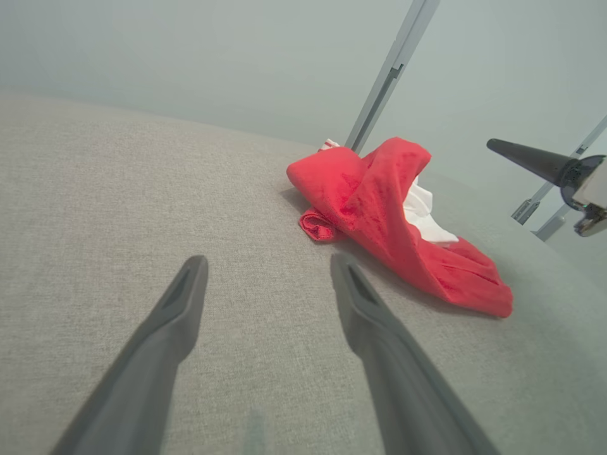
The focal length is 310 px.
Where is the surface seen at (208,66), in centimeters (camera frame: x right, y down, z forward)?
(-19.0, -32.1, 60.3)

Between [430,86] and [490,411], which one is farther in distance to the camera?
[430,86]

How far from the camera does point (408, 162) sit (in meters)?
0.263

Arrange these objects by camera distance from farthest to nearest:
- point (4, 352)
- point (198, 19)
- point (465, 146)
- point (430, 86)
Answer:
1. point (465, 146)
2. point (430, 86)
3. point (198, 19)
4. point (4, 352)

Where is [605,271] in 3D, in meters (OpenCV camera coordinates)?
(1.085, 0.158, 1.193)

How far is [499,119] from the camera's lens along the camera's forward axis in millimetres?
1035

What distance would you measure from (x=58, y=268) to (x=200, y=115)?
1.885 ft

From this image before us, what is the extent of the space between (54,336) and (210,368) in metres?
0.077

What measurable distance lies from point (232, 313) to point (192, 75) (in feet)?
1.891

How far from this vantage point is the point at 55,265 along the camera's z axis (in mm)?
162

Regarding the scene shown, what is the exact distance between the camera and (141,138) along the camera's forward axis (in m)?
0.302

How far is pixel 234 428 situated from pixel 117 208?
0.524 feet

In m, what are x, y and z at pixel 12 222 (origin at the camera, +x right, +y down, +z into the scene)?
(-0.175, -0.003, 0.170)

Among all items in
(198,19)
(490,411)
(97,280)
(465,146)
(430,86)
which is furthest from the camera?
(465,146)

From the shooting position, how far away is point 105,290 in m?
0.164

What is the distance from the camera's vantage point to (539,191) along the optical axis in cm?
141.3

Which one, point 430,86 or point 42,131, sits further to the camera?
point 430,86

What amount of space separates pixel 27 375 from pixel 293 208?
0.222 m

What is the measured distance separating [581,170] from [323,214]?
211 millimetres

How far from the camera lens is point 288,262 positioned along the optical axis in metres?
0.237

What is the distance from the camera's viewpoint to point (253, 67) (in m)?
0.638

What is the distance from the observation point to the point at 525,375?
26.7 cm

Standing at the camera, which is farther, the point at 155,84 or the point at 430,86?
the point at 430,86
